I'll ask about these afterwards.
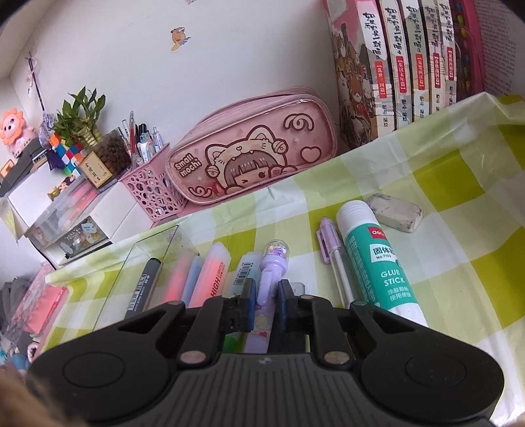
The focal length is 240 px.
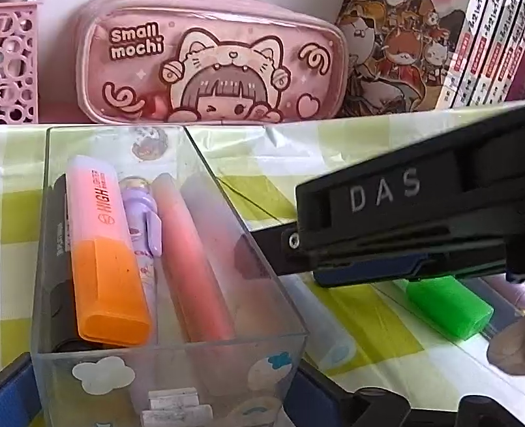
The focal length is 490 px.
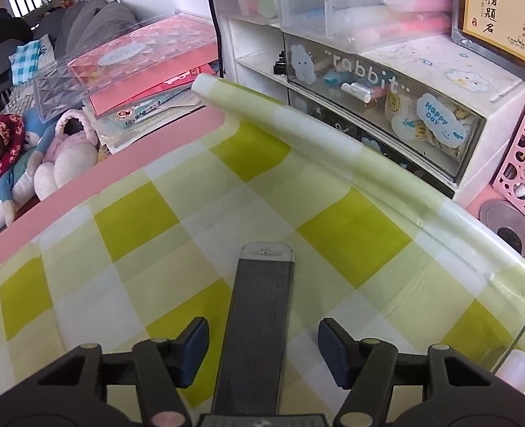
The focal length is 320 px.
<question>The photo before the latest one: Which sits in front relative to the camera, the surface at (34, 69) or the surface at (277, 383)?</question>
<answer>surface at (277, 383)</answer>
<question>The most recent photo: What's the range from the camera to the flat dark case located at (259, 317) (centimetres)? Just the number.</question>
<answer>15.0</answer>
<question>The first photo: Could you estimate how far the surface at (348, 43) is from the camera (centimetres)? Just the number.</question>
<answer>17.3</answer>
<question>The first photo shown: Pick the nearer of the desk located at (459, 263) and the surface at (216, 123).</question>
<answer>desk located at (459, 263)</answer>
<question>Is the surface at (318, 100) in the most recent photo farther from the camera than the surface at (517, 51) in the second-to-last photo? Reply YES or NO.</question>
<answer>NO</answer>
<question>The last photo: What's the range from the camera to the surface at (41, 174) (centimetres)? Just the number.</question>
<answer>50.2</answer>
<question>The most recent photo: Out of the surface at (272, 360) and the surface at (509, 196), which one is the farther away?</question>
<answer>surface at (509, 196)</answer>
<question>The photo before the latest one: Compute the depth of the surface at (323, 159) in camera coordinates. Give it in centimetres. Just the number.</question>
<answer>36.0</answer>
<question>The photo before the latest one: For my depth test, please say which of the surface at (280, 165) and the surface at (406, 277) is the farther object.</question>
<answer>surface at (280, 165)</answer>
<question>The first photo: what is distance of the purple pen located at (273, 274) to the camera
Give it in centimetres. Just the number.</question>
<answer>13.9</answer>
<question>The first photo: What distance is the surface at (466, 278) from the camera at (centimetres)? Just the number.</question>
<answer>11.5</answer>
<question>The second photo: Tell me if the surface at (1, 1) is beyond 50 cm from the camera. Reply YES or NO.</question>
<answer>NO</answer>
